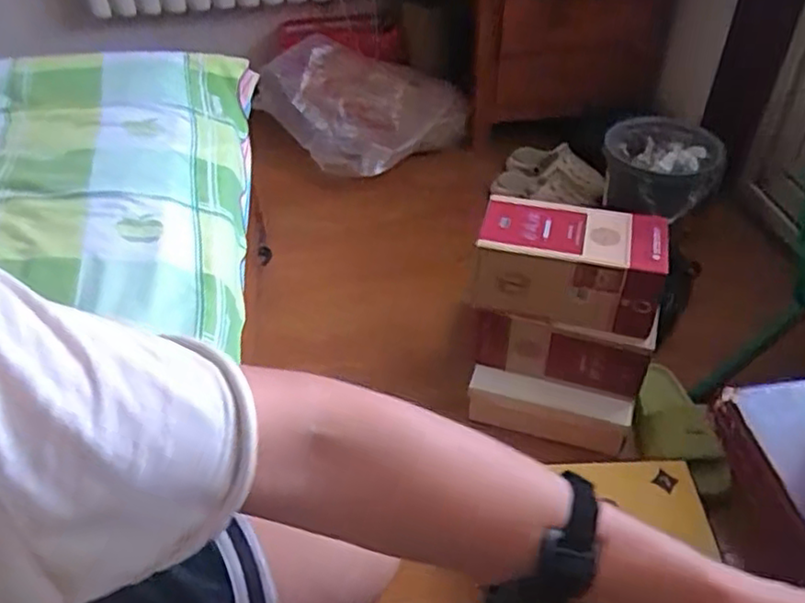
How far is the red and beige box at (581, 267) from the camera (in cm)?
107.0
